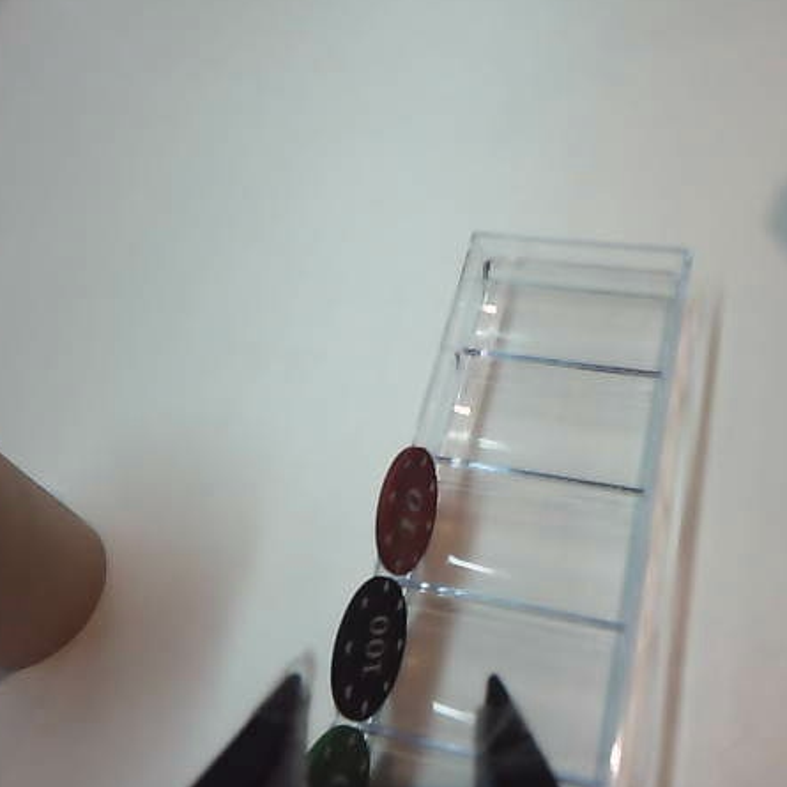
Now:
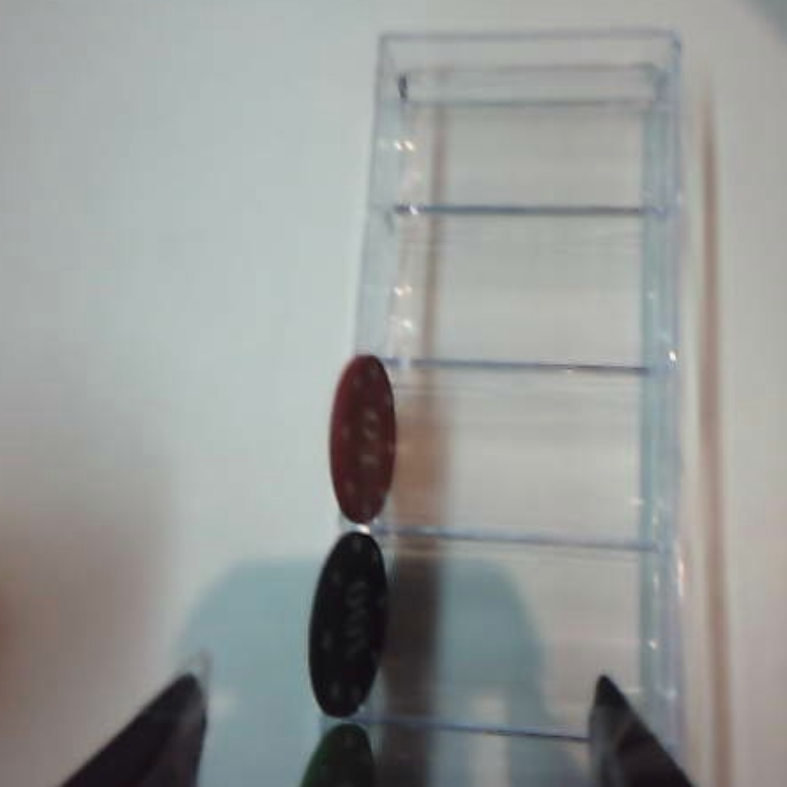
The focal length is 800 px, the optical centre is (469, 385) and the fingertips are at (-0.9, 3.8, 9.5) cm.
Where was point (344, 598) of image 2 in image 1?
[368, 624]
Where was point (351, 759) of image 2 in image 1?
[350, 756]
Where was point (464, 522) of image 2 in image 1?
[477, 590]
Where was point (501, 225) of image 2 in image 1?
[544, 373]
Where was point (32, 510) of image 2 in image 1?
[151, 530]
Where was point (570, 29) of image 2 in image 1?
[616, 241]
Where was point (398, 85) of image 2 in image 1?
[483, 267]
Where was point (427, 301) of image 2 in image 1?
[478, 420]
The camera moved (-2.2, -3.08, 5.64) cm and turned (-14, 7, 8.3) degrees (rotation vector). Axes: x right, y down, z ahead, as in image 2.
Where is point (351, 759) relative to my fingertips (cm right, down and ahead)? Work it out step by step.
In image 1: (350, 756)
Lens distortion: small
With the camera's turn undone = (350, 756) rotated by (14, -7, -8.3) degrees = (300, 563)
Shift in y = 563 − 759 = -196 px
Pixels from centre = 563 − 385 = 178 px
Depth = (focal length × move down − pixels from centre × move ahead) / shift = (800 × (-3.08) − 178 × 5.64) / (-196) = (-2464 − 1003.92) / (-196) = -3467.92 / (-196) = 17.7 cm
Right of the camera = (x − centre x) × depth / focal length = (351 − 469) × 17.7 / 800 = -2.6 cm
Down from the camera = (y − centre y) × depth / focal length = (759 − 385) × 17.7 / 800 = 8.3 cm
Offset = (right, down, depth) − fingertips = (-2.6, 8.3, 17.7) − (-0.9, 3.8, 9.5) = (-1.7, 4.5, 8.2) cm
Would closing now pinch that exact spot? no
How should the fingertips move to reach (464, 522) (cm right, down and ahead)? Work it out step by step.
In image 1: (477, 590)
Lens distortion: small
With the camera's turn undone = (477, 590) rotated by (14, -7, -8.3) degrees = (395, 395)
Shift in y = 395 − 522 = -127 px
Pixels from centre = 395 − 385 = 10 px
Depth = (focal length × move down − pixels from centre × move ahead) / shift = (800 × (-3.08) − 10 × 5.64) / (-127) = (-2464 − 56.4) / (-127) = -2520.4 / (-127) = 19.8 cm
Right of the camera = (x − centre x) × depth / focal length = (464 − 469) × 19.8 / 800 = -0.1 cm
Down from the camera = (y − centre y) × depth / focal length = (522 − 385) × 19.8 / 800 = 3.4 cm
Offset = (right, down, depth) − fingertips = (-0.1, 3.4, 19.8) − (-0.9, 3.8, 9.5) = (0.8, -0.4, 10.3) cm
Would closing now pinch that exact spot? no
